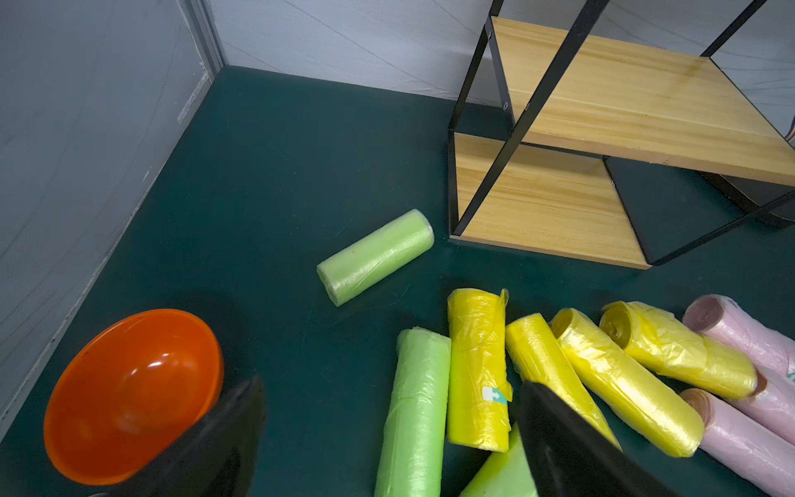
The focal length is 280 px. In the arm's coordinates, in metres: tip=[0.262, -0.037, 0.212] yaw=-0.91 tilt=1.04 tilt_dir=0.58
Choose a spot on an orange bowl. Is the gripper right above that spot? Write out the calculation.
Orange bowl: at (139, 385)
Spot straight below the gripper: (367, 420)
Offset right in the picture: about -0.197 m
Offset up in the picture: about 0.023 m
Picture right, in the arm's axes = (cos(yaw), sin(yaw)) = (cos(-0.91), sin(-0.91)) = (0.614, -0.790)
Picture up, in the arm's axes = (-sin(yaw), cos(yaw)) = (0.790, 0.614)
Move = offset right * picture right + offset up * picture up = -0.197 * (0.614, -0.790) + 0.023 * (0.790, 0.614) = (-0.103, 0.170) m
Goal = tip + move = (0.262, -0.037) + (-0.103, 0.170) = (0.159, 0.133) m
Distance to move = sqrt((-0.103)^2 + 0.170^2) = 0.199 m
Lined up (within 0.02 m)? 0.199 >= 0.02, so no
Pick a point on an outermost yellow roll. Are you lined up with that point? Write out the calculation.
Outermost yellow roll: at (639, 397)
Spot straight below the gripper: (367, 420)
Offset right in the picture: about 0.255 m
Offset up in the picture: about 0.015 m
Picture right, in the arm's axes = (cos(yaw), sin(yaw)) = (cos(-0.91), sin(-0.91)) = (0.614, -0.790)
Picture up, in the arm's axes = (-sin(yaw), cos(yaw)) = (0.790, 0.614)
Move = offset right * picture right + offset up * picture up = 0.255 * (0.614, -0.790) + 0.015 * (0.790, 0.614) = (0.168, -0.192) m
Goal = tip + move = (0.262, -0.037) + (0.168, -0.192) = (0.430, -0.229) m
Distance to move = sqrt(0.168^2 + (-0.192)^2) = 0.255 m
Lined up (within 0.02 m)? 0.255 >= 0.02, so no
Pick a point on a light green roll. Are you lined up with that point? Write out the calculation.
Light green roll: at (382, 252)
Spot straight below the gripper: (367, 420)
Offset right in the picture: about 0.008 m
Offset up in the picture: about 0.148 m
Picture right, in the arm's axes = (cos(yaw), sin(yaw)) = (cos(-0.91), sin(-0.91)) = (0.614, -0.790)
Picture up, in the arm's axes = (-sin(yaw), cos(yaw)) = (0.790, 0.614)
Move = offset right * picture right + offset up * picture up = 0.008 * (0.614, -0.790) + 0.148 * (0.790, 0.614) = (0.122, 0.085) m
Goal = tip + move = (0.262, -0.037) + (0.122, 0.085) = (0.384, 0.048) m
Distance to move = sqrt(0.122^2 + 0.085^2) = 0.149 m
Lined up (within 0.02 m)? 0.149 >= 0.02, so no
